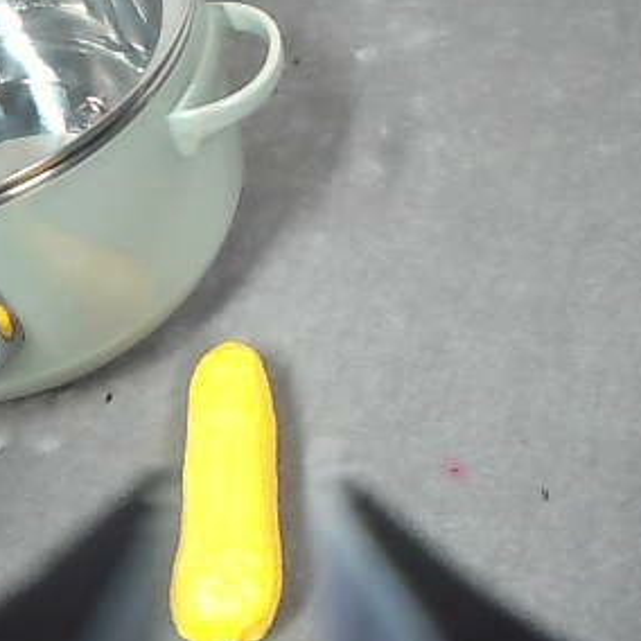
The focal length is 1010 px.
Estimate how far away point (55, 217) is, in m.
0.38
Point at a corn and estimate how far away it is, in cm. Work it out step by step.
Position in the image: (231, 495)
Edges: (180, 496), (277, 503)
Size in pixels = √((277 − 180)² + (503 − 496)²) = 97 px
True size ≈ 3.8 cm
Distance from the camera = focal length × true size / size in pixels = 1010 × 3.8 / 97 = 39.6 cm
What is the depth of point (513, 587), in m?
0.39
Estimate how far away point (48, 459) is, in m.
0.45
